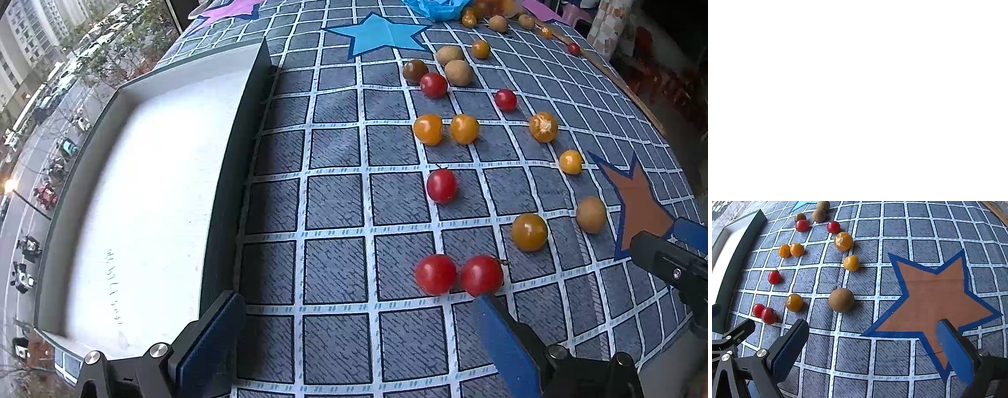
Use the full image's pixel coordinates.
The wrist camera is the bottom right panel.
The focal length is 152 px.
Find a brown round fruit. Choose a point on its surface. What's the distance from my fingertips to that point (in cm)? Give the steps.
Where the fingertips would meet: pixel (873, 318), depth ≈ 12.9 cm
Brown round fruit: pixel (841, 299), depth ≈ 14.9 cm
Forward = object depth - fingertip depth = 14.9 - 12.9 = 2.0 cm
Right of the fingertips ≈ -3.2 cm
Down from the fingertips ≈ -1.4 cm
Distance = sqrt(forward^2 + right^2 + down^2) = sqrt(2.0^2 + (-3.2)^2 + (-1.4)^2) = 4.0 cm
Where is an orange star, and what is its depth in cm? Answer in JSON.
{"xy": [932, 296], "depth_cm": 15.6}
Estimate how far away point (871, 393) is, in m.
0.115
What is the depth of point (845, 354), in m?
0.138
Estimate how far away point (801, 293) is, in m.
0.180
